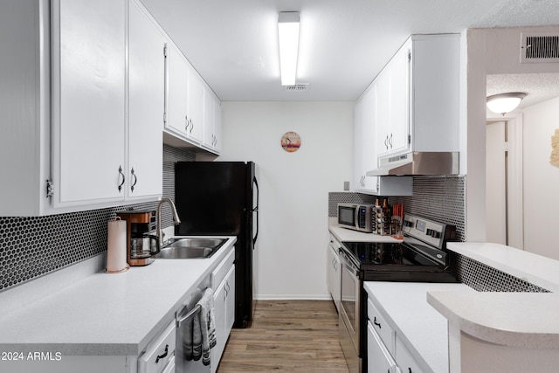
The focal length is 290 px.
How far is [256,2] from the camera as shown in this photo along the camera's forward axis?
1.59 metres

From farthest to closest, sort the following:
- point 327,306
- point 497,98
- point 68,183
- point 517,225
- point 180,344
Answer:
point 327,306
point 517,225
point 497,98
point 180,344
point 68,183

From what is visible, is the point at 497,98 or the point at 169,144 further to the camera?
the point at 169,144

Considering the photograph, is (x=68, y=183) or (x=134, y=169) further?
(x=134, y=169)

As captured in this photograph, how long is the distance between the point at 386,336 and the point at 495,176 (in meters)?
2.19

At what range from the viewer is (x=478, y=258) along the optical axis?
60.1 inches

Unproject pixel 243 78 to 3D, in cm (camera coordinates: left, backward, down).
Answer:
(34, -275, -101)

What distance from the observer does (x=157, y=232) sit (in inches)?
78.4

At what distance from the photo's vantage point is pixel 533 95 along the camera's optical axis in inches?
87.7

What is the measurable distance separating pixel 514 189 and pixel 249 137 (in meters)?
2.75

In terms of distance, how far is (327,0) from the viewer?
5.19ft

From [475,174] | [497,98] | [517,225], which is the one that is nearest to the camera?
[475,174]

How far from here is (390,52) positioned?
7.31 feet

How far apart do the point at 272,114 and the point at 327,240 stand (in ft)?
5.50

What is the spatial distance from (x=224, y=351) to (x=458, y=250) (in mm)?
2006

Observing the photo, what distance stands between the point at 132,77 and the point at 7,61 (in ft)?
1.89

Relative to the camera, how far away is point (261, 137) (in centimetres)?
359

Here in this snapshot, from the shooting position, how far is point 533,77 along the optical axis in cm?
185

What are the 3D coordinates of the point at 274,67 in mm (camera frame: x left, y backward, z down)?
(41, -2492, -1009)

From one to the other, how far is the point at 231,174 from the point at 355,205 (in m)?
1.39

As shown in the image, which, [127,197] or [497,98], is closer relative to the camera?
[127,197]

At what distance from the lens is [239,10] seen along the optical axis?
5.47 ft

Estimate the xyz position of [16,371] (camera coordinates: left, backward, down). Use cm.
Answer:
(86, -96, 60)
